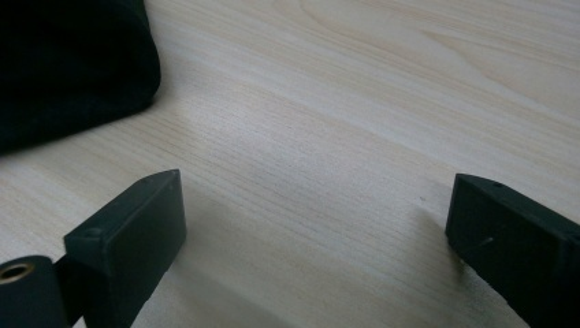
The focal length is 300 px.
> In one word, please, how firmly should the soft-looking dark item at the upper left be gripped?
Gently
> what is distance of point (38,249) to the camera
Tell me briefly.
Its depth is about 3.8 in.
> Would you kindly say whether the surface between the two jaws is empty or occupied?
Empty
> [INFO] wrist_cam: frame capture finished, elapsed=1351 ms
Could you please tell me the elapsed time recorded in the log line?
The recorded elapsed time is 1351 ms.
> How far is point (442,228) from me, looking through this camera? Tell me briefly.
Roughly 4.0 in from the viewpoint.
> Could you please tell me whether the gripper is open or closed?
The gripper is open, with a wide gap between its two jaws.
> Identify whichever of point (338,88) and point (374,250) lies farther from the camera. Tell me briefly.
Point (338,88), I'd say.
> Less than 3.6 in between the lens and the cloth at (70,70)? Answer yes or no.
No.
